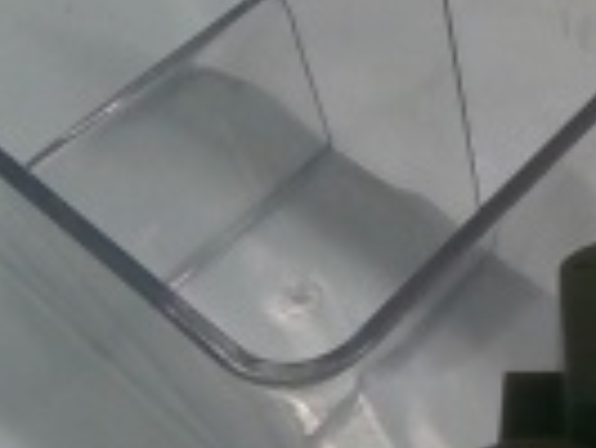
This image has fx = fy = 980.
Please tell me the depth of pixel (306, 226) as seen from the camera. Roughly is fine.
It's roughly 19 centimeters from the lens.
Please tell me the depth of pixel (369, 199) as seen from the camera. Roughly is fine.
It's roughly 19 centimeters from the lens.
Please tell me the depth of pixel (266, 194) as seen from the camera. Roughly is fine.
It's roughly 20 centimeters from the lens.
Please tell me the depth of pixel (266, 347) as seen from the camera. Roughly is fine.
It's roughly 18 centimeters from the lens.
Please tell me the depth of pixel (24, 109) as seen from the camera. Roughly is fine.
It's roughly 23 centimeters from the lens.
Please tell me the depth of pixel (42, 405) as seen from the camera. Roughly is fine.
It's roughly 18 centimeters from the lens.
